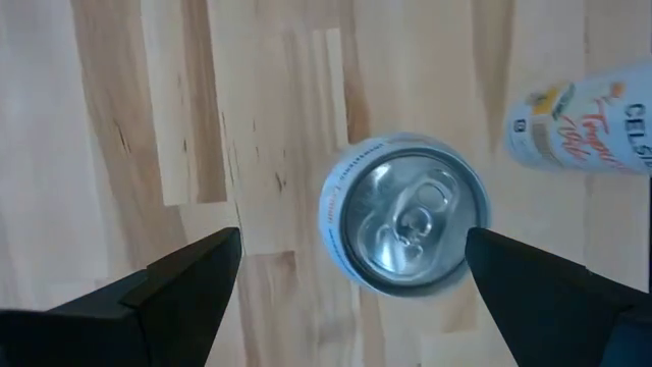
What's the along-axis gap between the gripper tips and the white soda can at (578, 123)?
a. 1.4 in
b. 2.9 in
b. 2.9 in
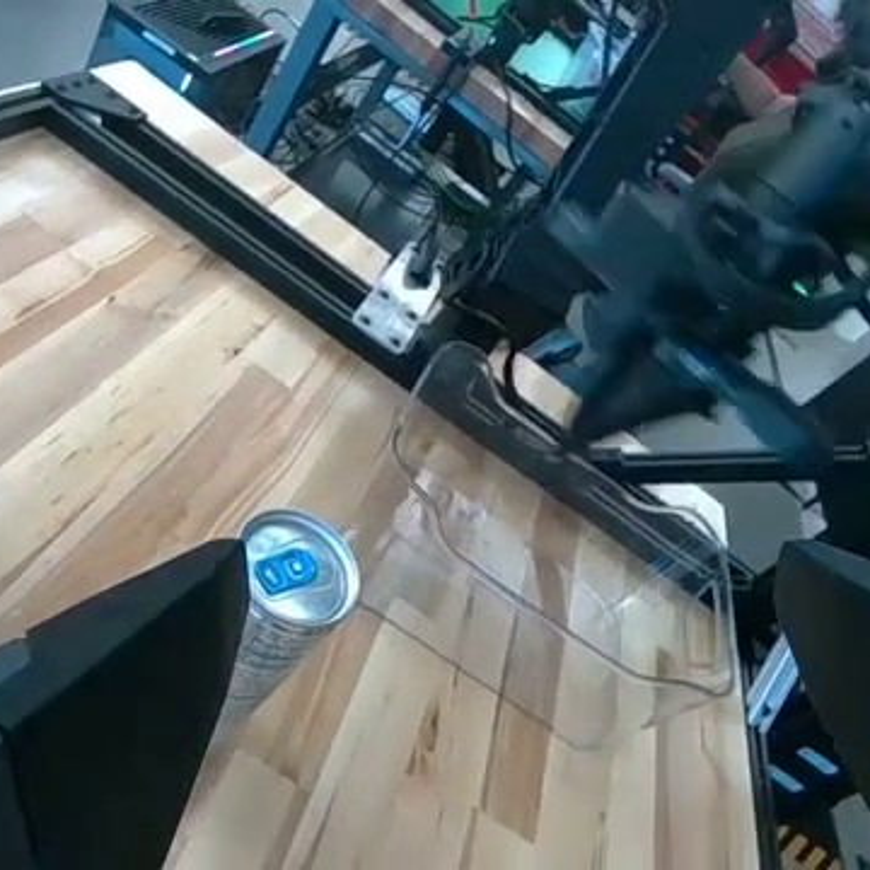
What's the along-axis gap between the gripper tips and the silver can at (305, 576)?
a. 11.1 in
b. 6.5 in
b. 6.5 in
